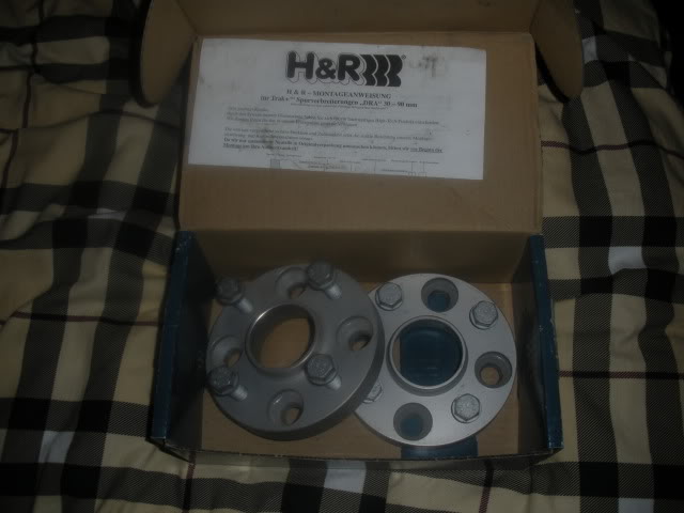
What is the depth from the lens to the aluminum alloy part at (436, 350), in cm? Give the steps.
Edge pixels: (431, 273), (431, 447)
Actual size parallel to the image plane: about 12.8 cm
Size in pixels = 447 - 273 = 174 px
Focal length: about 710 px
Distance = focal length * actual size / size in pixels = 710 * 12.8 / 174 = 52.2 cm
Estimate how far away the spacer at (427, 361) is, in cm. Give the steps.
Edge pixels: (431, 273), (431, 447)
Actual size parallel to the image plane: about 12.8 cm
Size in pixels = 447 - 273 = 174 px
Distance = focal length * actual size / size in pixels = 710 * 12.8 / 174 = 52.2 cm
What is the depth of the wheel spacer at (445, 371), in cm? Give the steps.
Edge pixels: (431, 273), (431, 447)
Actual size parallel to the image plane: about 12.8 cm
Size in pixels = 447 - 273 = 174 px
Distance = focal length * actual size / size in pixels = 710 * 12.8 / 174 = 52.2 cm
